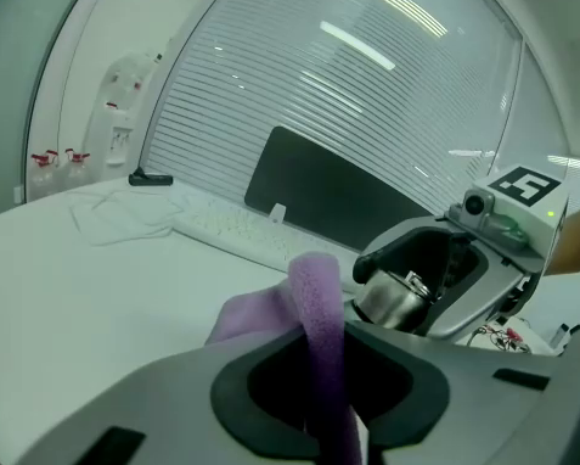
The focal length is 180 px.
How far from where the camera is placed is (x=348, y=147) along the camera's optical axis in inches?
20.77

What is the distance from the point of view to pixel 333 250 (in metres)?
0.532

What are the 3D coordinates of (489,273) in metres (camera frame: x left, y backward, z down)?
(-0.130, -0.077, 0.028)

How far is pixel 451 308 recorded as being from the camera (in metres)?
0.074

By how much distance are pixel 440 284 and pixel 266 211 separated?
0.465m

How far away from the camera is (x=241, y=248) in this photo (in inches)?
12.11

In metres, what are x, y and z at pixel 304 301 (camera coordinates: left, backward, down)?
(-0.007, -0.089, 0.035)

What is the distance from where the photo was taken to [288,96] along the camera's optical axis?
473 millimetres

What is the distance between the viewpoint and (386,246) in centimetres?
13.9

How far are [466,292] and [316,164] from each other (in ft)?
1.558

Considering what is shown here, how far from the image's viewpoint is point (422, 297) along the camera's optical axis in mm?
88

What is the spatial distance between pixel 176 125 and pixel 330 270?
0.640 metres

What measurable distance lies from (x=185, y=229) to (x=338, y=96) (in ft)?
1.779

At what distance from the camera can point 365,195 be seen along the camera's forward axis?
525mm

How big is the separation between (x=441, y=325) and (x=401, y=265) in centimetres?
8.0

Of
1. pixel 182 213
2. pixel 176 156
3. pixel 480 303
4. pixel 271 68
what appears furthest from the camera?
pixel 176 156

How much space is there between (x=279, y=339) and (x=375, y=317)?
59 mm

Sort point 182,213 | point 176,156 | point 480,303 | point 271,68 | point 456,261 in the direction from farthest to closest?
point 176,156
point 271,68
point 182,213
point 456,261
point 480,303

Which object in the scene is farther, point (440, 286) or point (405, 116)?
point (405, 116)

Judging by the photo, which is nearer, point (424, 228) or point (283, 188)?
point (424, 228)

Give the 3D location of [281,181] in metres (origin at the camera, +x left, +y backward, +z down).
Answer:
(0.026, -0.508, -0.141)

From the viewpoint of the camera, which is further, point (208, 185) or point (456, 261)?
point (208, 185)

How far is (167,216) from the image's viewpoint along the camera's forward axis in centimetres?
31.4
